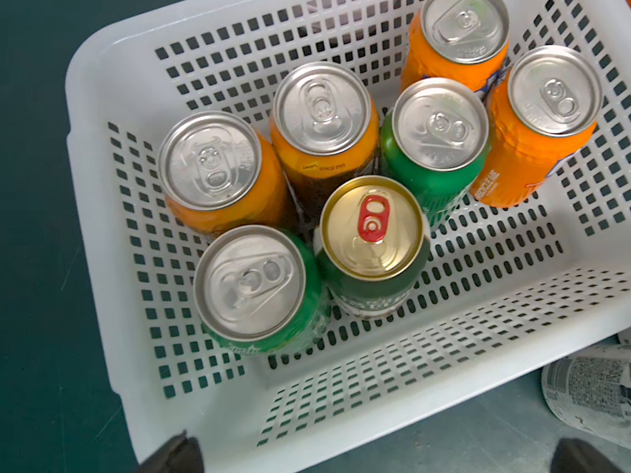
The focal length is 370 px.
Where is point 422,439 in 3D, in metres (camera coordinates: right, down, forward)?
(0.080, 0.142, 0.267)

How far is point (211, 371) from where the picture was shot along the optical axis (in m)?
0.25

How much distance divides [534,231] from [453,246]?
2.75 inches

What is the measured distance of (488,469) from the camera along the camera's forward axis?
0.837 feet

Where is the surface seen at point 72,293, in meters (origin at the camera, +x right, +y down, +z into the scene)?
(-0.187, 0.043, 0.333)

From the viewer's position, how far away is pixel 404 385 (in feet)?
0.64

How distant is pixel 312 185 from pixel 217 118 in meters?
0.06

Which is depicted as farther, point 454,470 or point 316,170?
point 454,470

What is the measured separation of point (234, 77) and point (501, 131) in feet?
0.64

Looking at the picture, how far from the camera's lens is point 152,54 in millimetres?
270

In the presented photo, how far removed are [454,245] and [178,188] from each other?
0.21 metres

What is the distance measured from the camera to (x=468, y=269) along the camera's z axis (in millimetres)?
289

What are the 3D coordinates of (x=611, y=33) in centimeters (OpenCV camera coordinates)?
(19.3, -12.4, 21.9)

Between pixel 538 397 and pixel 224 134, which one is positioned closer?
pixel 224 134

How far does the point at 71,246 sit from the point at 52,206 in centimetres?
3.9

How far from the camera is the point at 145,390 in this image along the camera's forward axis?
20.2cm

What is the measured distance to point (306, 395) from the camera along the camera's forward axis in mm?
243

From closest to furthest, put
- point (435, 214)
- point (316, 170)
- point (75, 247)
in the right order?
point (316, 170)
point (435, 214)
point (75, 247)

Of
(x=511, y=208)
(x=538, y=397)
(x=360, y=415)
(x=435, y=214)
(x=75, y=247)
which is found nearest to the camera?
(x=360, y=415)

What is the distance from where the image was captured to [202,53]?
10.87 inches

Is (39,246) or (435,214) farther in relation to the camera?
(39,246)

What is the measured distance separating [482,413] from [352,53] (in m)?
0.28

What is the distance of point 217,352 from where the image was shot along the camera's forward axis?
0.26 meters
